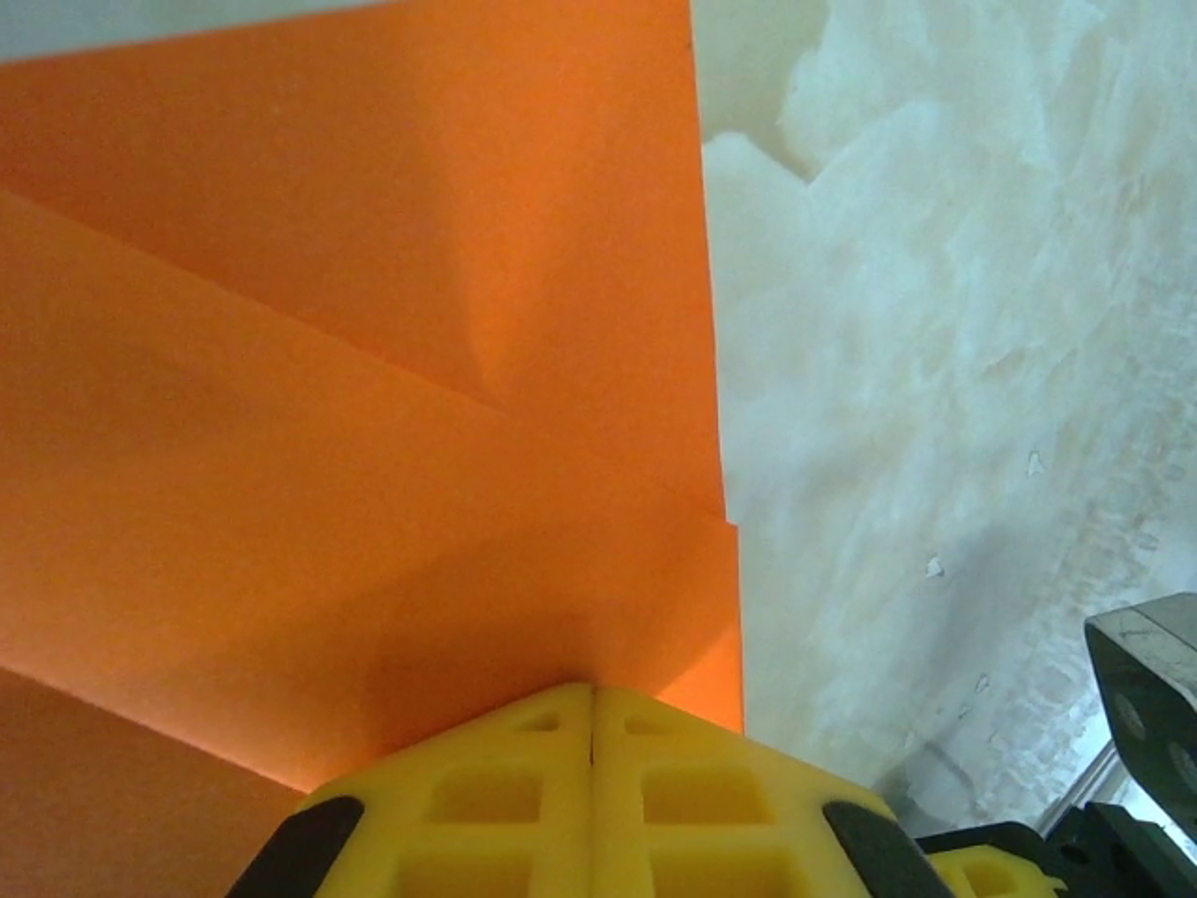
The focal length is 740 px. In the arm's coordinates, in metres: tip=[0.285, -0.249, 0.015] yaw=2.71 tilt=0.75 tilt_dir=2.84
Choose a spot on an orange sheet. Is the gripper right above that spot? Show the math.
Orange sheet: at (292, 556)
Going straight down, the gripper lands at: (584, 717)
Gap right in the picture ≈ -0.033 m
Gap up in the picture ≈ 0.036 m
Picture right, in the arm's axes = (cos(yaw), sin(yaw)) = (cos(2.71), sin(2.71)) = (-0.908, 0.418)
Picture up, in the arm's axes = (-sin(yaw), cos(yaw)) = (-0.418, -0.908)
Move = gap right × picture right + gap up × picture up = -0.033 × (-0.908, 0.418) + 0.036 × (-0.418, -0.908) = (0.015, -0.046) m
Goal = tip + move = (0.285, -0.249) + (0.015, -0.046) = (0.300, -0.295) m
Length of the move = √(0.015² + (-0.046)²) = 0.048 m
Lined up (within 0.02 m)? 0.048 ≥ 0.02, so no
